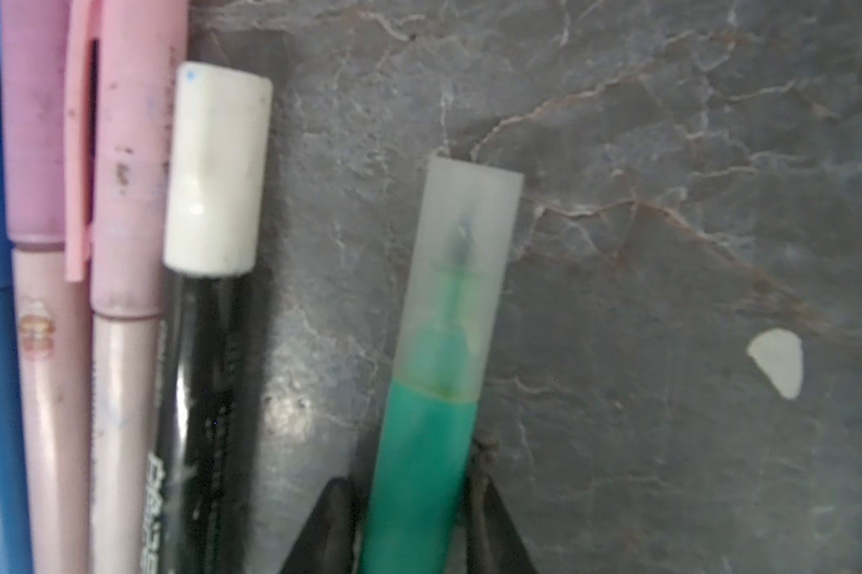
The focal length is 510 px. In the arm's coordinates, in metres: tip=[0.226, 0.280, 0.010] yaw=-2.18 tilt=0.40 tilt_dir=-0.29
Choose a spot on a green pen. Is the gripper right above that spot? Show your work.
Green pen: at (414, 525)
Where the gripper would land: (399, 508)
Offset right in the image ≈ 0.004 m
Offset up in the image ≈ 0.004 m
Image right, in the arm's axes = (cos(yaw), sin(yaw)) = (cos(-2.18), sin(-2.18)) = (-0.572, -0.820)
Image up, in the arm's axes = (-sin(yaw), cos(yaw)) = (0.820, -0.572)
Move = offset right · image right + offset up · image up = 0.004 · (-0.572, -0.820) + 0.004 · (0.820, -0.572) = (0.001, -0.006) m
Goal = tip + move = (0.226, 0.280) + (0.001, -0.006) = (0.227, 0.274) m
Distance to move = √(0.001² + (-0.006)²) = 0.006 m
Lined up (within 0.02 m)? 0.006 < 0.02, so yes
